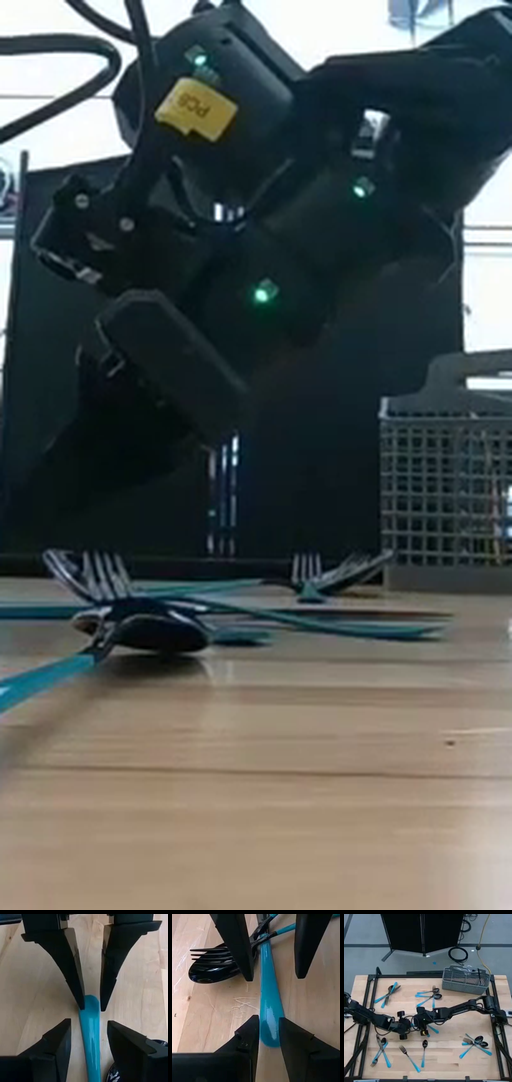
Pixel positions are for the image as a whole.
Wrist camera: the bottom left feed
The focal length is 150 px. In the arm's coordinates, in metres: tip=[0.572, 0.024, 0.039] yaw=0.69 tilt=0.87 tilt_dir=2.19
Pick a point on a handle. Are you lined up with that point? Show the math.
Handle: pixel (89, 1003)
Going straight down, the gripper lands at: (84, 1035)
Error right in the image ≈ 0.005 m
Error up in the image ≈ 0.031 m
Image right, in the arm's axes = (cos(yaw), sin(yaw)) = (cos(0.69), sin(0.69)) = (0.771, 0.637)
Image up, in the arm's axes = (-sin(yaw), cos(yaw)) = (-0.637, 0.771)
Move = error right × image right + error up × image up = 0.005 × (0.771, 0.637) + 0.031 × (-0.637, 0.771) = (-0.016, 0.027) m
Goal = tip + move = (0.572, 0.024) + (-0.016, 0.027) = (0.556, 0.051) m
Length of the move = √((-0.016)² + 0.027²) = 0.031 m
Lined up (within 0.02 m)? 0.031 ≥ 0.02, so no
